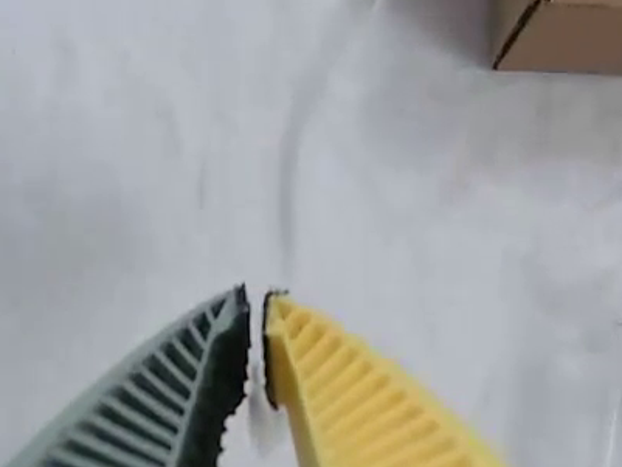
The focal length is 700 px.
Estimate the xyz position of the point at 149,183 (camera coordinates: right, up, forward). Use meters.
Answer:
(-0.049, 0.015, 0.212)

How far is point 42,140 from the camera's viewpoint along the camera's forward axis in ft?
0.70

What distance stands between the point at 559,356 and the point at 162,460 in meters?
0.14

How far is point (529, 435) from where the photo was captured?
202mm

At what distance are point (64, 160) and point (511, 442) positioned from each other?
155 mm

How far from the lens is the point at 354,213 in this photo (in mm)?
209

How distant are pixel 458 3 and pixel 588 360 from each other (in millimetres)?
112

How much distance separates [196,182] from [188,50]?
42 mm

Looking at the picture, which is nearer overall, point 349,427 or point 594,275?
point 349,427

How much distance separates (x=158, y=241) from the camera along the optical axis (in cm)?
21.0

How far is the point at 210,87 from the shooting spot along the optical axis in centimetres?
21.4

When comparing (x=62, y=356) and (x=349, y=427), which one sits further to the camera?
(x=62, y=356)

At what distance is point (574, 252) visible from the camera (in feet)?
0.68

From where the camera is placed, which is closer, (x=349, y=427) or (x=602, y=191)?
(x=349, y=427)

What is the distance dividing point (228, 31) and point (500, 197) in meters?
0.10

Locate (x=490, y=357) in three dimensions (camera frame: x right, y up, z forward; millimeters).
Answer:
(51, -35, 204)

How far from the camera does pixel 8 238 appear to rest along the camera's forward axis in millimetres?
213

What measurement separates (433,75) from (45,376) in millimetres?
146

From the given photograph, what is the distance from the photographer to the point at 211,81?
8.44 inches

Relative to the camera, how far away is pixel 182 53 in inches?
8.49

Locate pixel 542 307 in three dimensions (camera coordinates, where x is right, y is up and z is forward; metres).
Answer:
(0.066, -0.021, 0.205)
